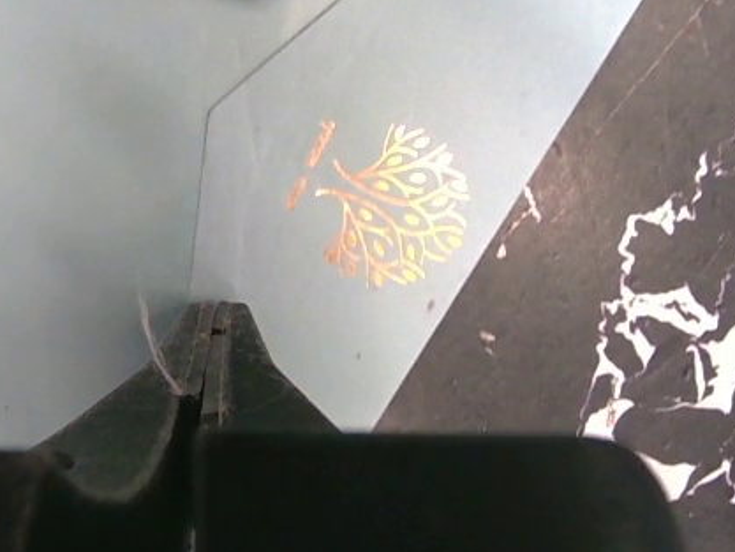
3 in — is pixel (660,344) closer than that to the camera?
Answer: No
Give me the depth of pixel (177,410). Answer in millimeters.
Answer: About 89 mm
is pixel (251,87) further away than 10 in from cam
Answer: No
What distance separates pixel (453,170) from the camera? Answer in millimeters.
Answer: About 149 mm
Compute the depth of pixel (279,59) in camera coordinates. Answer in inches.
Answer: About 5.5 in
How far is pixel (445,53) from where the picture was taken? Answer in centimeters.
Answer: About 14.3 cm
